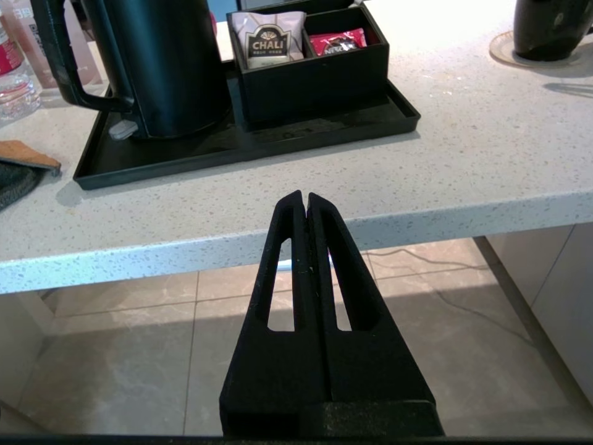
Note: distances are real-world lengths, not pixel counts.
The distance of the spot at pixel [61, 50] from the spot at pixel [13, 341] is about 1.14 m.
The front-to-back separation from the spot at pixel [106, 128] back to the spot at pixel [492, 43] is 0.09 m.
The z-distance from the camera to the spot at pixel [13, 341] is 1.14 m.
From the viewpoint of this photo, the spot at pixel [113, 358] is 1.22 m away.
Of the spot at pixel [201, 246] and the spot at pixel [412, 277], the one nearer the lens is the spot at pixel [201, 246].
